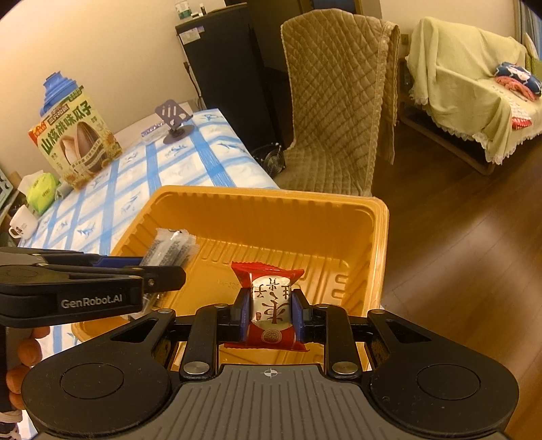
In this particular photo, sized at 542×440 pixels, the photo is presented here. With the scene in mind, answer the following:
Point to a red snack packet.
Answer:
(269, 304)

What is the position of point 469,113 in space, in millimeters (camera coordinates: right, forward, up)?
(1204, 1043, 729)

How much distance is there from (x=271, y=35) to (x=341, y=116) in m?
2.682

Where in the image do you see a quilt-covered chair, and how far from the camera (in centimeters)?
(338,102), 65.6 centimeters

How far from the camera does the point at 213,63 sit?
83.1 cm

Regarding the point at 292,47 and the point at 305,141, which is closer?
the point at 292,47

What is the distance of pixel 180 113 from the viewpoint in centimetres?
53.5

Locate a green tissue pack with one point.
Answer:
(40, 191)

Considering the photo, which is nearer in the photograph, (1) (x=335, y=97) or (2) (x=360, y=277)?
(2) (x=360, y=277)

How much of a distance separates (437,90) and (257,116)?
1219 mm

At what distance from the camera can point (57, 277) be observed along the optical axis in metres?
0.084

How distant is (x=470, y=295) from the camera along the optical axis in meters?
0.827

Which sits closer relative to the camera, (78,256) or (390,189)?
(78,256)

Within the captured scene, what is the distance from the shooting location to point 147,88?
1.024m

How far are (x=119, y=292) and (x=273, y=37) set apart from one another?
329.7 centimetres

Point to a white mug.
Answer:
(22, 221)

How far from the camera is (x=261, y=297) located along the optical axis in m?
0.135

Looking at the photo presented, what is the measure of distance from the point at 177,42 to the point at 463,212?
1.727 meters

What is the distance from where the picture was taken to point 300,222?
24.7 cm

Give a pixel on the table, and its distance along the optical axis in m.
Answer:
(175,162), 0.478 m

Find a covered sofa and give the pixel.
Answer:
(474, 94)

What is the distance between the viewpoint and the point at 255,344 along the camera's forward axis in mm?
124

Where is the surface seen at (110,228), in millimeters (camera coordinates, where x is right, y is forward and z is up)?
(-291, 399, 10)
